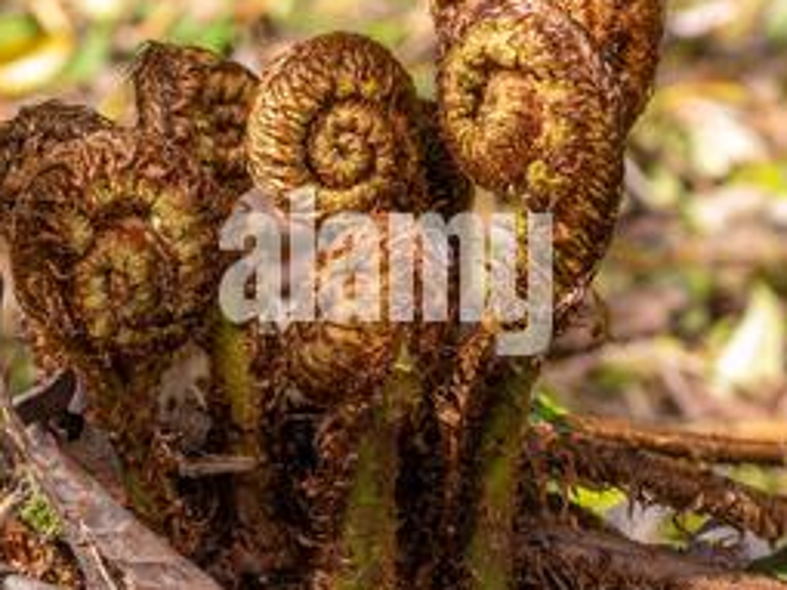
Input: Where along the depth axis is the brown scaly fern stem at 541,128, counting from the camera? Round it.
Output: 0.55 m
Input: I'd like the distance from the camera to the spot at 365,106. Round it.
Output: 0.57 m
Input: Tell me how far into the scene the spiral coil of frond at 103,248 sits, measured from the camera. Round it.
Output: 0.56 m
